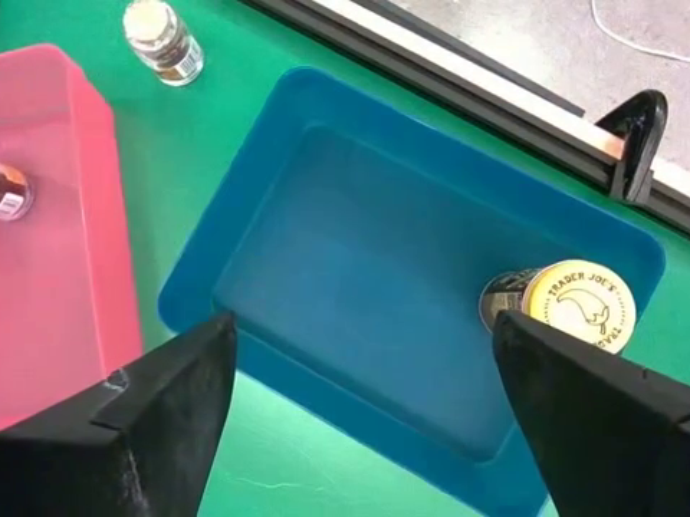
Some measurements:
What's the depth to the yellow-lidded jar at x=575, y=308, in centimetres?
It's about 22.7 centimetres away.
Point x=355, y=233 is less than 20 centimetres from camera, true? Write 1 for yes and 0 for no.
0
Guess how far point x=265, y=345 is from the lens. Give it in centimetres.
Point x=265, y=345 sits about 34.2 centimetres away.
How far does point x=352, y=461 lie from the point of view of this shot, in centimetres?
Depth: 33.4 centimetres.
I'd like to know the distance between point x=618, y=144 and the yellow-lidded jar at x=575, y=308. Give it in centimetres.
My estimate is 16.5 centimetres.
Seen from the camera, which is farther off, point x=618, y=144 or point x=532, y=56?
Point x=532, y=56, by depth.
